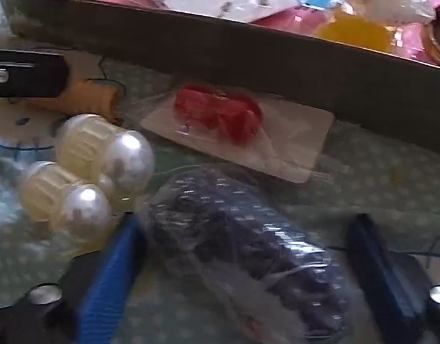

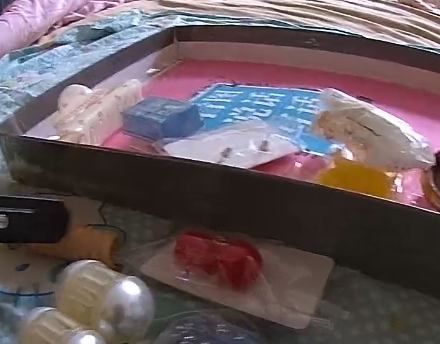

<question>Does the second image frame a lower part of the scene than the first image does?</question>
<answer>No.</answer>
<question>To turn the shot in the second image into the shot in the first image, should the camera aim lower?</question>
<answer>Yes.</answer>
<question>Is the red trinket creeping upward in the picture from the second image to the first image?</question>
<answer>Yes.</answer>
